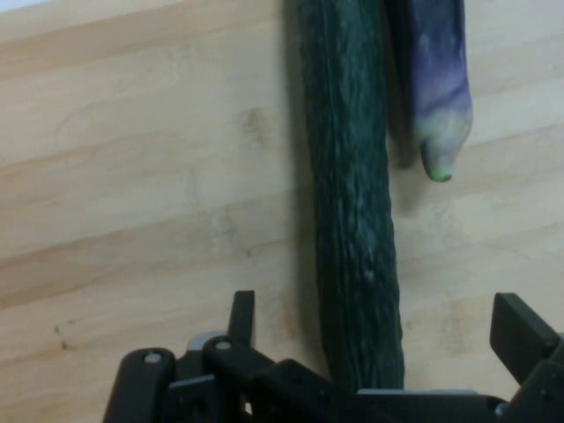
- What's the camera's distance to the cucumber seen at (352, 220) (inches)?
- Around 8.9 in
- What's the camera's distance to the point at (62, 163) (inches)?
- Around 10.6 in
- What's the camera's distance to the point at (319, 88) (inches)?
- Around 9.6 in
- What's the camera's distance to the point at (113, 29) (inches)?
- Around 11.4 in
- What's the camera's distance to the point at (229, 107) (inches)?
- Around 10.9 in
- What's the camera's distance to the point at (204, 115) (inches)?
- Around 10.9 in
